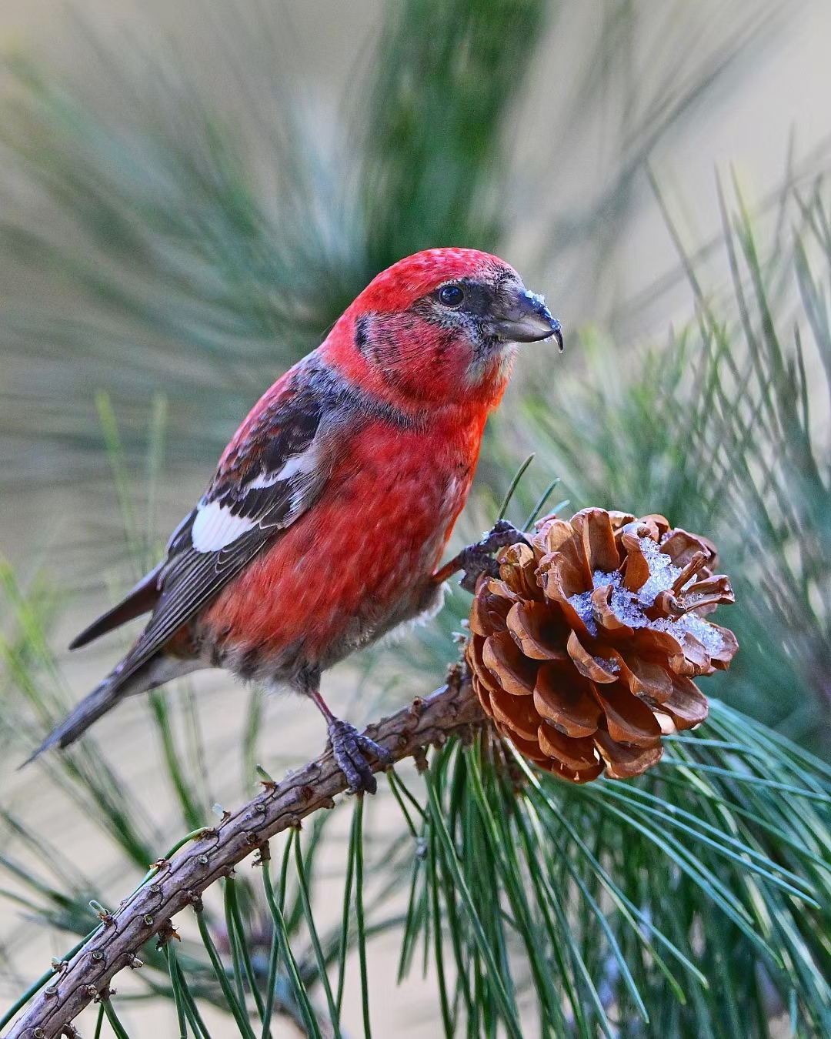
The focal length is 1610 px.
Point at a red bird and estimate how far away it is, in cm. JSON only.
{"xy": [332, 493], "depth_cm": 36.9}
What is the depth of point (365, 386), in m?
0.380
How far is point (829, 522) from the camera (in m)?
0.318
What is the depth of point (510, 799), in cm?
30.7
